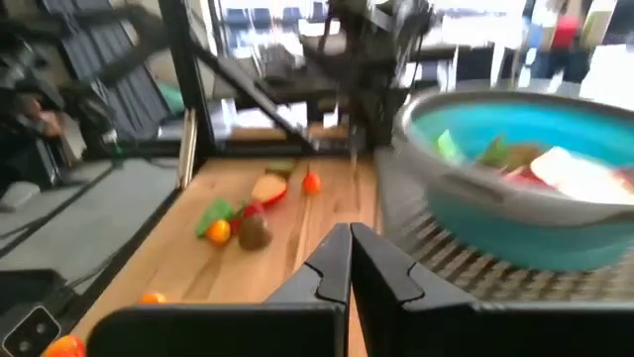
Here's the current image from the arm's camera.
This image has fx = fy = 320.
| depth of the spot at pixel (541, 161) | 195 mm |
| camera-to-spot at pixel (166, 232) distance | 478 mm |
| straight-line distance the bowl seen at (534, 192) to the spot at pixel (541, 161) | 62 mm |
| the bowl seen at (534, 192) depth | 148 mm |
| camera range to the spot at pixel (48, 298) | 327 mm |
